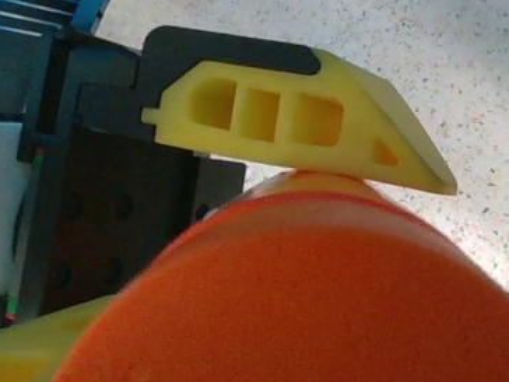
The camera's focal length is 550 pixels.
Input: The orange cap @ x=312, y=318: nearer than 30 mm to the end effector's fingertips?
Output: No
